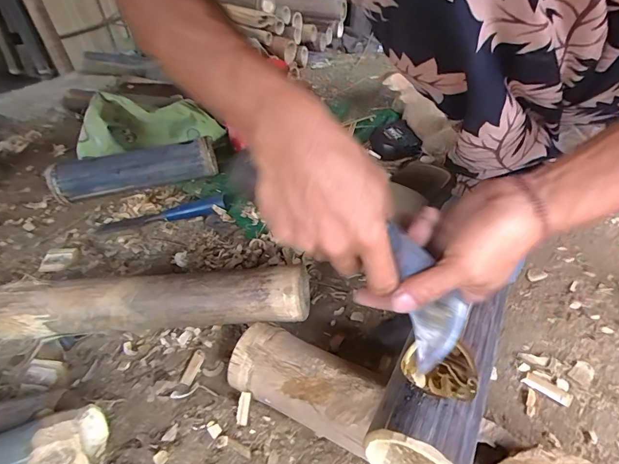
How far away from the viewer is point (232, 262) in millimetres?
515

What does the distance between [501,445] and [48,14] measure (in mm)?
2025

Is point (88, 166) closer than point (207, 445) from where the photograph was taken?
No

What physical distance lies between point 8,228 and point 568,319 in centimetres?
82.6

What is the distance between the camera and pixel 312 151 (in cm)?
23.9

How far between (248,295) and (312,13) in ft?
3.965

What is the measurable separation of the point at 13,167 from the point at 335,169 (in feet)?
2.768

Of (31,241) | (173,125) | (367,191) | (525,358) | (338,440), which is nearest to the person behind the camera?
(367,191)

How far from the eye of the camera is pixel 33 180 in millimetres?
774

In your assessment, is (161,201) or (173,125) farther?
(173,125)

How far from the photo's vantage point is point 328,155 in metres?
0.240

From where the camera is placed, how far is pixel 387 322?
443mm

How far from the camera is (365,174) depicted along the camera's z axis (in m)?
0.248

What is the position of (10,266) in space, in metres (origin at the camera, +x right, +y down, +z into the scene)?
(-0.444, 0.051, 0.575)

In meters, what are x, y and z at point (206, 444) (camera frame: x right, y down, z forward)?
(-0.096, 0.199, 0.361)

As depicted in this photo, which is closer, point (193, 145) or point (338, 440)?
point (338, 440)

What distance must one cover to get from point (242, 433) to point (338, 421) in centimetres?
9.7

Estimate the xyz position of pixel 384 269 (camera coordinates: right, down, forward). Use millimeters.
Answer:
(52, 26, 265)

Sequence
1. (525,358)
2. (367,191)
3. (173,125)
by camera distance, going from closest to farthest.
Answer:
(367,191), (525,358), (173,125)

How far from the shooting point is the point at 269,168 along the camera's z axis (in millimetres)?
251

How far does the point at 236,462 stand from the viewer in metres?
0.347

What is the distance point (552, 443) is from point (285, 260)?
0.341 m

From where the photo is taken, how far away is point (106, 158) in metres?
0.685
